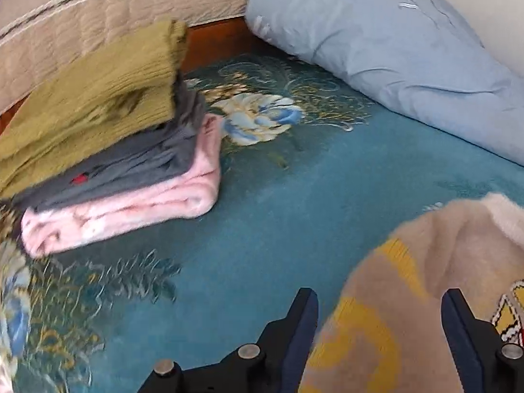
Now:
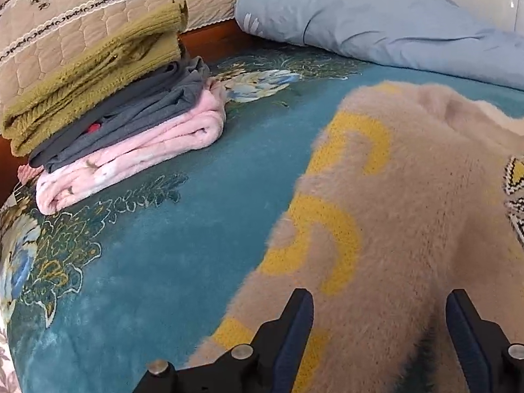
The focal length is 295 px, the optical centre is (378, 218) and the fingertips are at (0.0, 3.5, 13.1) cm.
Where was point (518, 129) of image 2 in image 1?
[520, 239]
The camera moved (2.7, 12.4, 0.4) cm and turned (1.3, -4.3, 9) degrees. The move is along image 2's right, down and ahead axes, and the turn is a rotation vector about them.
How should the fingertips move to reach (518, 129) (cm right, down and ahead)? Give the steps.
Same point in image 1: (520, 239)
Lens distortion: too large to triangulate
Depth ≈ 29.8 cm
Right of the camera ≈ 16.0 cm
Down from the camera ≈ -10.1 cm
Offset = (right, down, depth) − fingertips = (16.0, -10.1, 29.8) − (0.0, 3.5, 13.1) = (16.0, -13.6, 16.7) cm
Between the fingers? no
